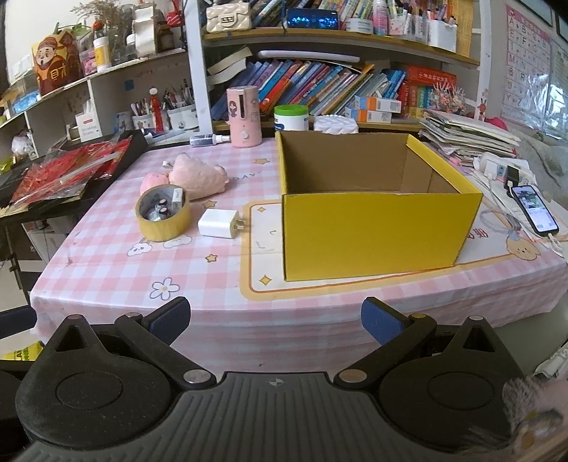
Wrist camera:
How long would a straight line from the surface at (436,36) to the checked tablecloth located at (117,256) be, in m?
0.987
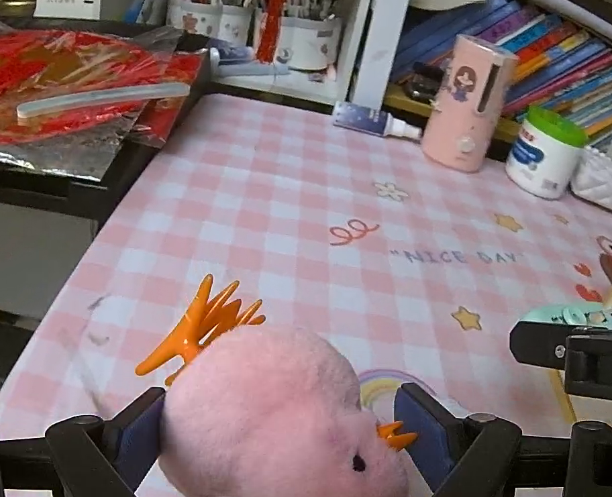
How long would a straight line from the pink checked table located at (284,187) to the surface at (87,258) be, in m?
0.208
